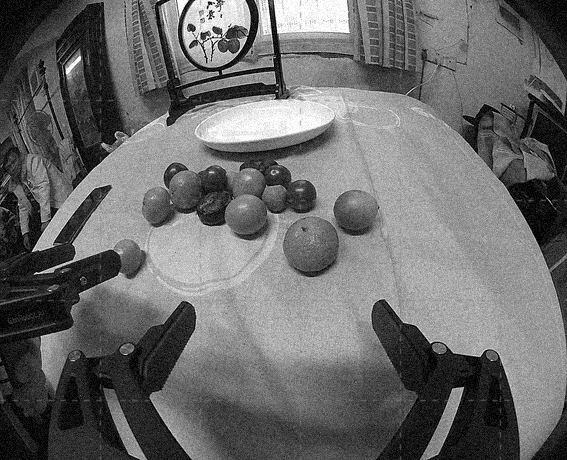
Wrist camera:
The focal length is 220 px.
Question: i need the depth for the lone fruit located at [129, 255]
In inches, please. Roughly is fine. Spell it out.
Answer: Seven inches

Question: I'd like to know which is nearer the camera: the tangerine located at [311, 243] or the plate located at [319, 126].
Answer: The tangerine

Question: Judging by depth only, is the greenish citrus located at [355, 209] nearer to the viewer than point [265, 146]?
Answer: Yes

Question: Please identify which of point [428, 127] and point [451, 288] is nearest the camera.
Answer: Point [451, 288]

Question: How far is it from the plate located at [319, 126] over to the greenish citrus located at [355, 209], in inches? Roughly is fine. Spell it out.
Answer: Seven inches

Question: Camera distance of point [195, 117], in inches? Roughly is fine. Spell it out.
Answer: Nineteen inches

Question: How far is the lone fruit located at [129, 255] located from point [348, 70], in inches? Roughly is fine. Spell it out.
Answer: Forty-eight inches

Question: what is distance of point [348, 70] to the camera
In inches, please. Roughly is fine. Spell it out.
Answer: Thirty-three inches

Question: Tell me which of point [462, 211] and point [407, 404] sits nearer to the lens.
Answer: Point [407, 404]

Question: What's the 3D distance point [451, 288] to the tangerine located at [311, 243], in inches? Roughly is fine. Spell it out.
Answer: Five inches

